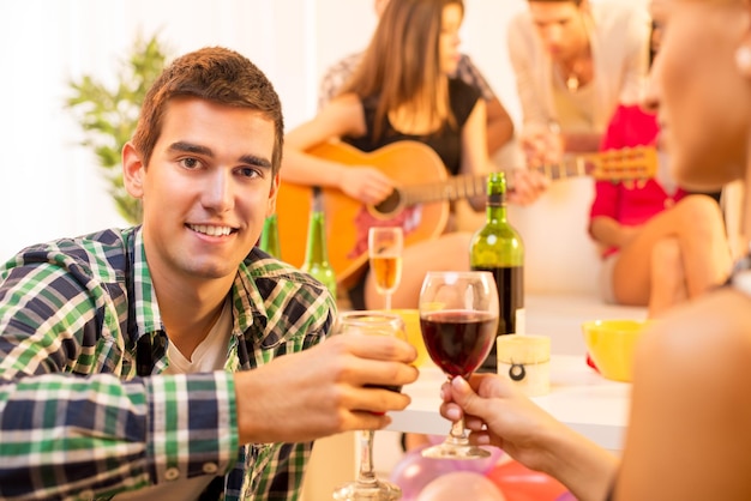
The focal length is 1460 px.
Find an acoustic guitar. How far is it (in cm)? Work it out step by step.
Position in the image: (413, 198)
Edge pixels: (280, 223), (654, 151)
Apparent span = √((654 − 280)² + (223 − 151)²) = 381 px
True span ≈ 93.5 cm
Depth = focal length × true span ÷ apparent span = 1460 × 93.5 ÷ 381 = 358.3 cm
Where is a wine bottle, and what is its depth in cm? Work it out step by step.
Position in the image: (502, 261)
Edge pixels: (494, 173), (494, 369)
Apparent span = 369 − 173 = 196 px
True span ≈ 26.9 cm
Depth = focal length × true span ÷ apparent span = 1460 × 26.9 ÷ 196 = 200.4 cm
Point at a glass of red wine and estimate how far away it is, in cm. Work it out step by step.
Position in the image: (458, 338)
Edge pixels: (456, 458), (458, 273)
Apparent span = √((458 − 456)² + (458 − 273)²) = 185 px
True span ≈ 20.5 cm
Depth = focal length × true span ÷ apparent span = 1460 × 20.5 ÷ 185 = 161.8 cm
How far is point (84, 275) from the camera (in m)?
1.67
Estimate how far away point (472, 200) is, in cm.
356.0
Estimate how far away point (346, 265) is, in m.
3.58
